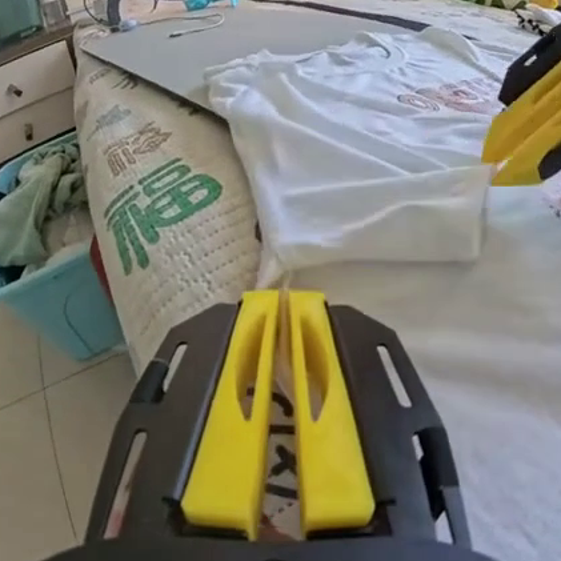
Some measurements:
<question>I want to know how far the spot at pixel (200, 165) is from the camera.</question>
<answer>About 322 mm</answer>
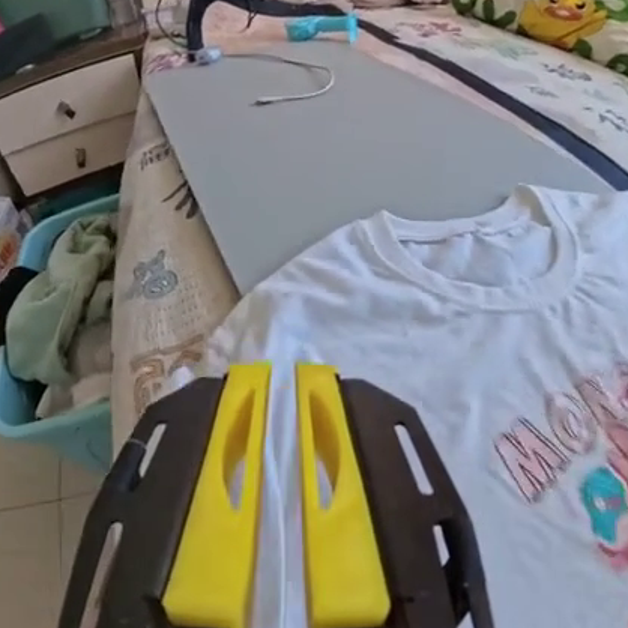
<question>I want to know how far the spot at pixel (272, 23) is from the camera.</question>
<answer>About 1142 mm</answer>
